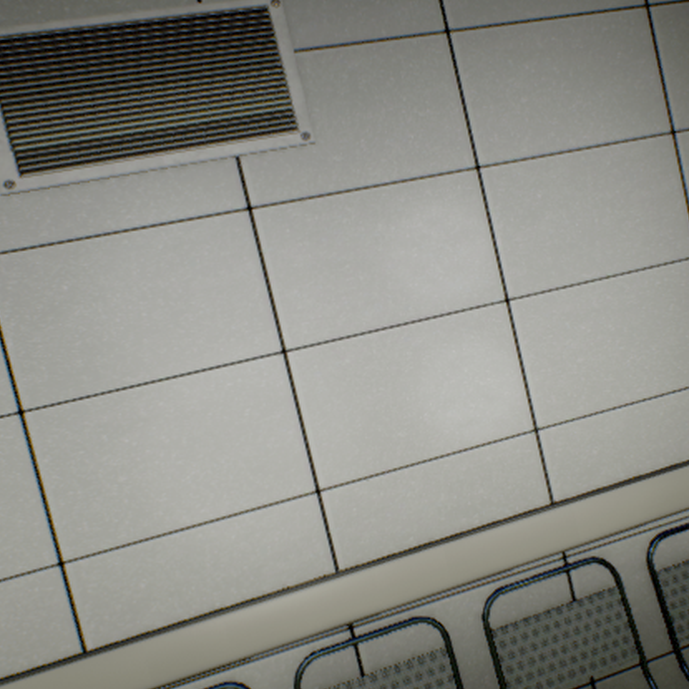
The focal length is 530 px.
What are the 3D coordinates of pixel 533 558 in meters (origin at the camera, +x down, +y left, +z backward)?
(0.77, -0.68, -1.83)

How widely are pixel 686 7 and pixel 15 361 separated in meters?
2.71

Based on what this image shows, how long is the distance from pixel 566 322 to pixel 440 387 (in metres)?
0.54

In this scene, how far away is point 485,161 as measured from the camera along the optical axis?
6.18 feet

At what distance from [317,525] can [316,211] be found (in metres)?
1.07

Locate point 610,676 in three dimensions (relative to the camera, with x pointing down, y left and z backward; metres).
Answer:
(1.26, -1.01, -1.90)

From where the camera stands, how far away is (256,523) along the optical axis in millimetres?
1796

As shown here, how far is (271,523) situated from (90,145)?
1337mm

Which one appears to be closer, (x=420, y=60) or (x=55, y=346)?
(x=55, y=346)

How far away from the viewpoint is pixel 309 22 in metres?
1.83

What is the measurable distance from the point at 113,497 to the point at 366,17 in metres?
1.81

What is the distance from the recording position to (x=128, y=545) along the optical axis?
5.77 feet

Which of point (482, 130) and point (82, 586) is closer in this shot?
point (82, 586)

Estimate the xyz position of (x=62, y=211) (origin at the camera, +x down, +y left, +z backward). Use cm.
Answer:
(-41, 87, -176)

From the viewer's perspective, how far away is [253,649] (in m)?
1.74

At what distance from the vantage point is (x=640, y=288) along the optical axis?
1.93 metres

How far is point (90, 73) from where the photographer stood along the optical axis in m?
1.75

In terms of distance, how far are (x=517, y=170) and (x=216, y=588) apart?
1781 millimetres

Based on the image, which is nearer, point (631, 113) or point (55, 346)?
point (55, 346)

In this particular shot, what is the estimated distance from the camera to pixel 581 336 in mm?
1908

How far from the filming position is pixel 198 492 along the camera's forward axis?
178 cm
